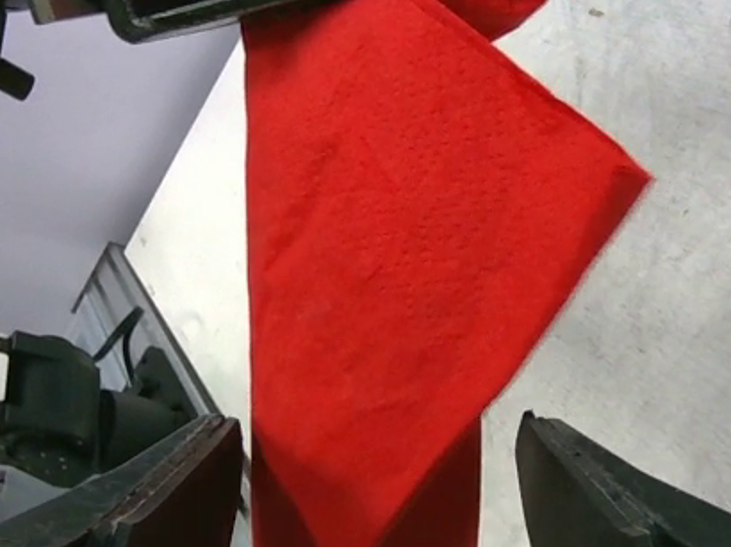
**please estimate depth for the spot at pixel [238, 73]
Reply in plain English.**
Roughly 67.9 centimetres from the viewpoint.

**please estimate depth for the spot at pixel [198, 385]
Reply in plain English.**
Roughly 55.3 centimetres from the viewpoint.

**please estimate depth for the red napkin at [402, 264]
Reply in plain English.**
Roughly 11.1 centimetres from the viewpoint.

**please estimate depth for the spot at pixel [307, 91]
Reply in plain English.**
Roughly 12.8 centimetres from the viewpoint.

